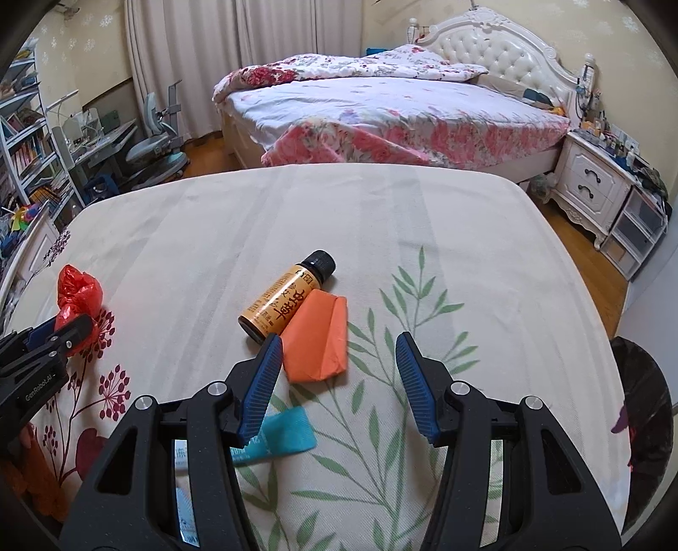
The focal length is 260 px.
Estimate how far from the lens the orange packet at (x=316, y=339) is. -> The orange packet at (x=316, y=339) sits about 13.8 centimeters away.
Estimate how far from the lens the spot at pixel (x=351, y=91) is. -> The spot at pixel (x=351, y=91) sits about 68.4 centimeters away.
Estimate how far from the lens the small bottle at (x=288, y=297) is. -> The small bottle at (x=288, y=297) sits about 15.0 centimeters away.
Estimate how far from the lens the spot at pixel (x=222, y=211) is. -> The spot at pixel (x=222, y=211) sits about 24.8 centimeters away.
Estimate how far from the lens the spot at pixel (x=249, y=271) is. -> The spot at pixel (x=249, y=271) sits about 19.1 centimeters away.
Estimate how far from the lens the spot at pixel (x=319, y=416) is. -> The spot at pixel (x=319, y=416) sits about 12.3 centimeters away.
